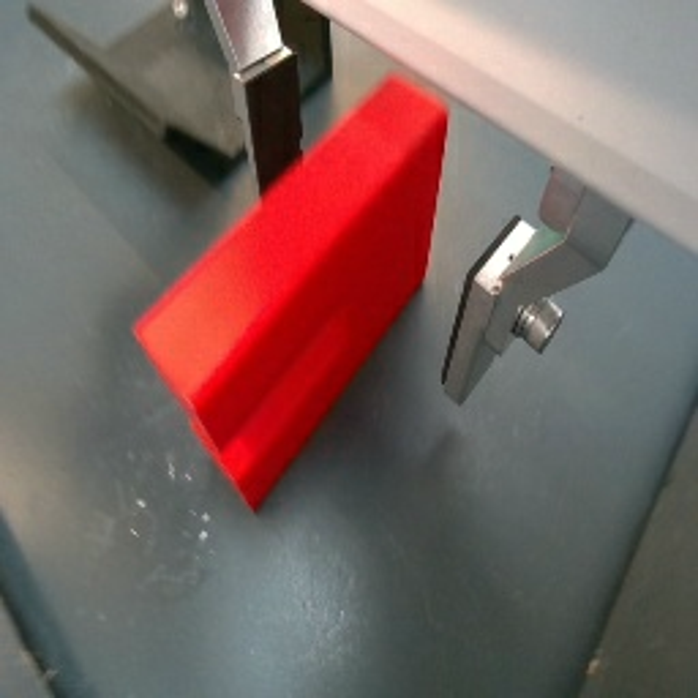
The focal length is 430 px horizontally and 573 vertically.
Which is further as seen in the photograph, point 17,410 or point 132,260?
point 132,260

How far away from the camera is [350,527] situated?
143mm

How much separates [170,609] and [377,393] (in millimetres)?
89

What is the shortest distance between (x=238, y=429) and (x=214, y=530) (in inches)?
1.80

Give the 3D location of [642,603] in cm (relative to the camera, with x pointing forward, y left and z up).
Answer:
(11.8, -8.4, -5.4)

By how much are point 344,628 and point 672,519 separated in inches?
4.02

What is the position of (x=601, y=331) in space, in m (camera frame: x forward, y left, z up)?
(0.168, -0.104, 0.005)

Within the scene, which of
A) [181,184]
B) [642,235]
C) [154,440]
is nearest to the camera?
[154,440]

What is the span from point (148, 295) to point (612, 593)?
0.192m

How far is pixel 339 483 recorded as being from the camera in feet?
0.488

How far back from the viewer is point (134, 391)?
16.7 centimetres

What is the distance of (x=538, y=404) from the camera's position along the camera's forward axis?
157mm

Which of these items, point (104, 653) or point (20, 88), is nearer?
point (104, 653)

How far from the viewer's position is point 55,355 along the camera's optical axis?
17.6cm

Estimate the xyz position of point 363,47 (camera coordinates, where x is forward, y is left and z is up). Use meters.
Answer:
(0.253, -0.014, 0.135)

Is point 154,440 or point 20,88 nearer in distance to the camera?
point 154,440

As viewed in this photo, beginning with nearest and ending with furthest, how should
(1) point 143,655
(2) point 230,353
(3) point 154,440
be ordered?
1. (2) point 230,353
2. (1) point 143,655
3. (3) point 154,440

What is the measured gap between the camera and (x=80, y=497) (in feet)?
0.496

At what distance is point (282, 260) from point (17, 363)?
0.139 m

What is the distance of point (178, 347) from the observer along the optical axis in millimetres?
99

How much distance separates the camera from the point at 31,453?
0.520 feet

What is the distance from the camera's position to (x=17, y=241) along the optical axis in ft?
0.665

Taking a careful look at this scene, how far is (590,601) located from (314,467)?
93 mm
